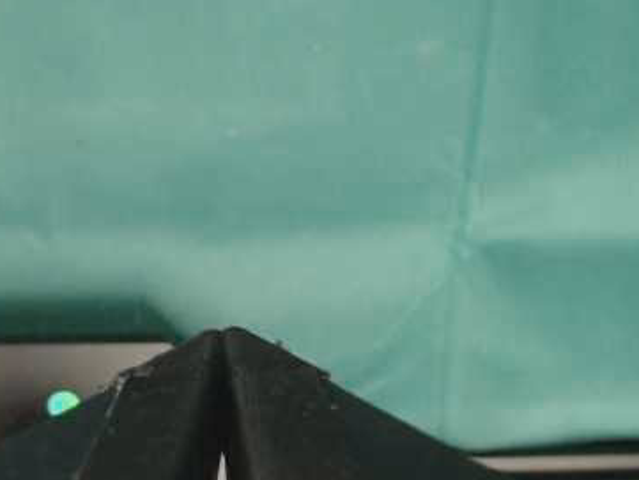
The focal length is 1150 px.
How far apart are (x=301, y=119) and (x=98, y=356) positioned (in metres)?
0.086

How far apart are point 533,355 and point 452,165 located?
0.066 m

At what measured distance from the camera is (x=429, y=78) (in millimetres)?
321

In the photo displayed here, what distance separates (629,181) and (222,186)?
11.8 centimetres

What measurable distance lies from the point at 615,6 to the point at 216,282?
13.2cm

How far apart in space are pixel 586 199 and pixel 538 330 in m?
0.041

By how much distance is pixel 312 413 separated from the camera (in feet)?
0.357

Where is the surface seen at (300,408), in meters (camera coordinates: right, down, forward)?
(-0.002, 0.016, 0.111)

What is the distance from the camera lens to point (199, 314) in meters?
0.328

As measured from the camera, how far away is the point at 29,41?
297 mm

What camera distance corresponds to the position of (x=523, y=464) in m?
0.363

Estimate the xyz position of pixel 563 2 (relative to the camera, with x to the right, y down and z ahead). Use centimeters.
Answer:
(6.5, -6.4, 32.1)

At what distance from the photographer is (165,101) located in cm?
30.8

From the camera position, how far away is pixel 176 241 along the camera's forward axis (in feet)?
1.051

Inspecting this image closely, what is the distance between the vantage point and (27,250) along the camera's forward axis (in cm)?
31.3

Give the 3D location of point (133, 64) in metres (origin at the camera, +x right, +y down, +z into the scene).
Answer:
(-0.049, -0.046, 0.304)

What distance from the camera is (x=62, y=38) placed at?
11.74 inches
